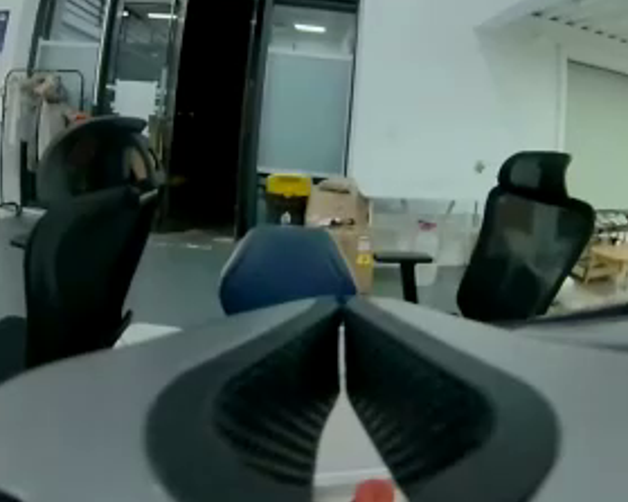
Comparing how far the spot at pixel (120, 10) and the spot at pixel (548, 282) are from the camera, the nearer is the spot at pixel (548, 282).
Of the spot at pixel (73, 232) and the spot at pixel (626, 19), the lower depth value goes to the spot at pixel (73, 232).
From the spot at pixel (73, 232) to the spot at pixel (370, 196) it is 2.36 meters.
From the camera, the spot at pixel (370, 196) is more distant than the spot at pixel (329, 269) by 1.52 meters.
